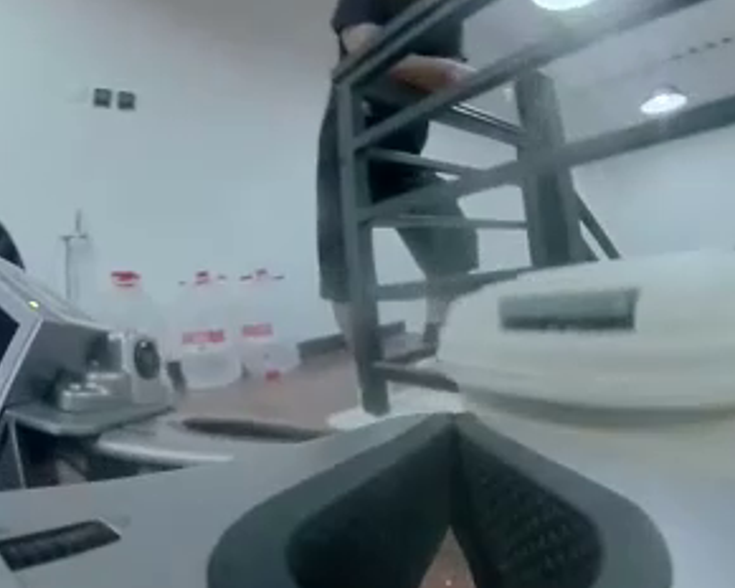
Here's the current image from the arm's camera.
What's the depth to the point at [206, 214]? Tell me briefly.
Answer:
228 centimeters.
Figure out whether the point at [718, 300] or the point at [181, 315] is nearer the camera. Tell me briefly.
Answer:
Should be the point at [718, 300].
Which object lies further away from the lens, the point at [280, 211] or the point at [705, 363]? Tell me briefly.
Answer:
The point at [280, 211] is the farther one.
